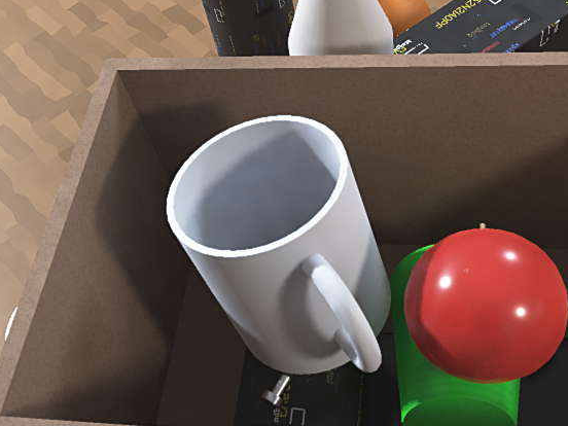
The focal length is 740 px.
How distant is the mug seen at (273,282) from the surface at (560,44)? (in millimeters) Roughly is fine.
327

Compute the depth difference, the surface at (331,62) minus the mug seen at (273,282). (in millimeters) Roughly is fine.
57

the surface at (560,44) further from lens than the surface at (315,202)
Yes.

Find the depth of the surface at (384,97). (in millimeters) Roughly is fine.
377

